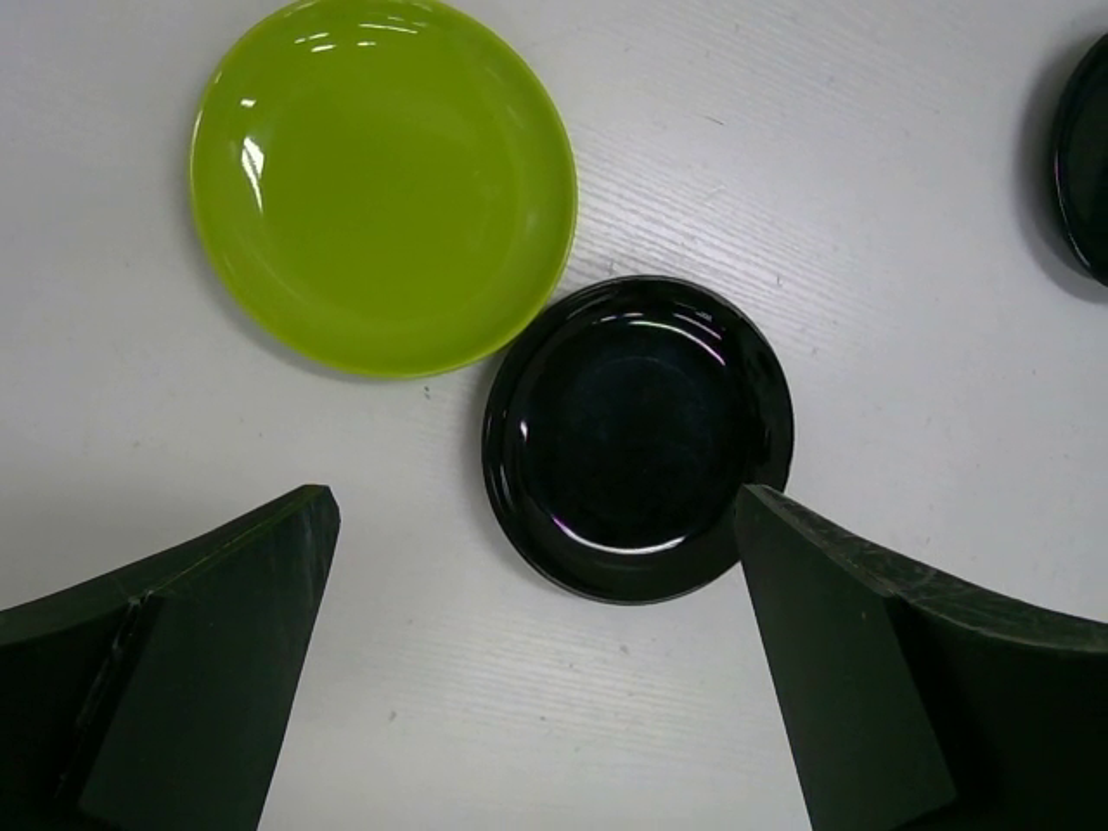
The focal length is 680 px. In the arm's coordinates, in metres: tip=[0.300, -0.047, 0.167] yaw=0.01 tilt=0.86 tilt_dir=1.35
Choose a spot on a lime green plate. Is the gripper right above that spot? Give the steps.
Lime green plate: at (383, 180)
Spot straight below the gripper: (457, 441)
Gap right in the picture: about -0.030 m
Gap up in the picture: about 0.107 m
Picture right, in the arm's axes = (cos(yaw), sin(yaw)) = (cos(0.01), sin(0.01)) = (1.000, 0.010)
Picture up, in the arm's axes = (-sin(yaw), cos(yaw)) = (-0.010, 1.000)
Move = gap right * picture right + gap up * picture up = -0.030 * (1.000, 0.010) + 0.107 * (-0.010, 1.000) = (-0.031, 0.107) m
Goal = tip + move = (0.300, -0.047) + (-0.031, 0.107) = (0.269, 0.060) m
Length of the move = sqrt((-0.031)^2 + 0.107^2) = 0.111 m
Lined up (within 0.02 m)? 0.111 >= 0.02, so no
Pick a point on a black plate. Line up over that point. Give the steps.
Black plate: at (641, 402)
Spot straight below the gripper: (457, 441)
Gap right in the picture: about 0.084 m
Gap up in the picture: about 0.016 m
Picture right, in the arm's axes = (cos(yaw), sin(yaw)) = (cos(0.01), sin(0.01)) = (1.000, 0.010)
Picture up, in the arm's axes = (-sin(yaw), cos(yaw)) = (-0.010, 1.000)
Move = gap right * picture right + gap up * picture up = 0.084 * (1.000, 0.010) + 0.016 * (-0.010, 1.000) = (0.084, 0.017) m
Goal = tip + move = (0.300, -0.047) + (0.084, 0.017) = (0.384, -0.030) m
Length of the move = sqrt(0.084^2 + 0.017^2) = 0.086 m
Already lined up (within 0.02 m)? 0.086 >= 0.02, so no
